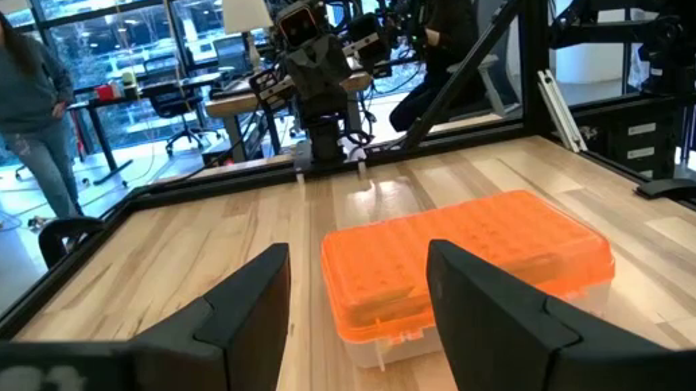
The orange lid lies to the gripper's right.
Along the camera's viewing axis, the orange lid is 35.7cm out.
